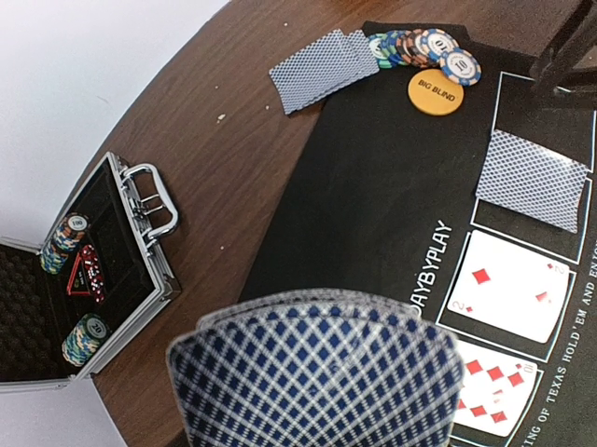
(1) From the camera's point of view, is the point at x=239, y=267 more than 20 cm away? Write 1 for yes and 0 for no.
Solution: 1
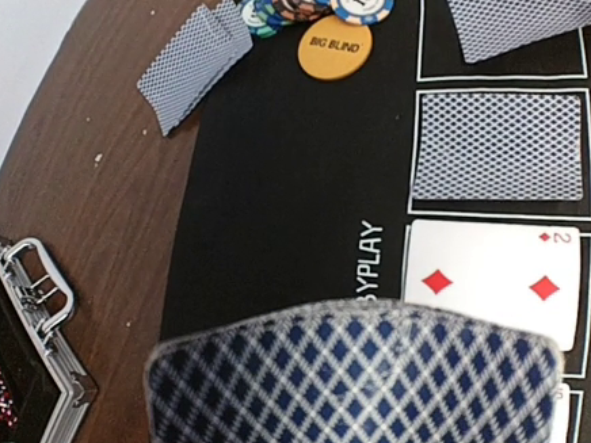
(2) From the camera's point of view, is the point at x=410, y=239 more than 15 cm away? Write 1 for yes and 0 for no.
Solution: 1
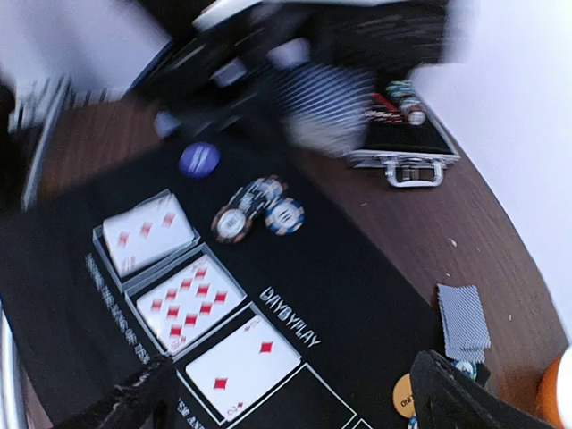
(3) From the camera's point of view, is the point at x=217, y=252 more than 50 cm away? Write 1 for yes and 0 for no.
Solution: 0
